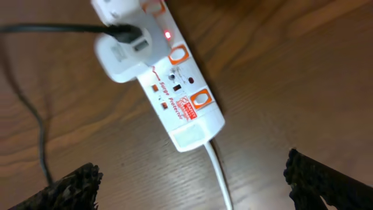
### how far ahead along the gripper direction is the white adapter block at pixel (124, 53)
The white adapter block at pixel (124, 53): 10.5 centimeters.

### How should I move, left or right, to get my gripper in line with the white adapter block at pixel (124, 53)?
The white adapter block at pixel (124, 53)? left.

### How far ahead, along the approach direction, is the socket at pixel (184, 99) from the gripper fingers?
The socket at pixel (184, 99): 12.0 centimeters.

